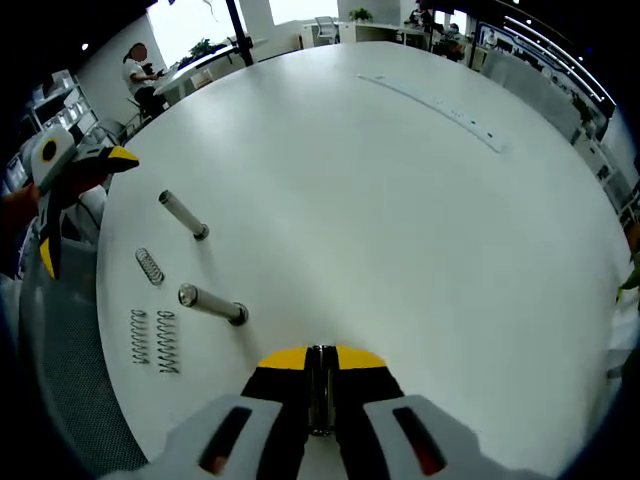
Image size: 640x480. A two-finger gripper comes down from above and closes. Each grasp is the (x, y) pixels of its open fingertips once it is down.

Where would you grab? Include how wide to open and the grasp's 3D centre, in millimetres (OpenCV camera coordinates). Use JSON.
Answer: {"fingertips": [[187, 315], [251, 294]], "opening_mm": 49, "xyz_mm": [-64, 35, 111]}

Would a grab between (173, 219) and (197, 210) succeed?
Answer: Yes

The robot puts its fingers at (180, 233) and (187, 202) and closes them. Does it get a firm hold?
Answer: Yes

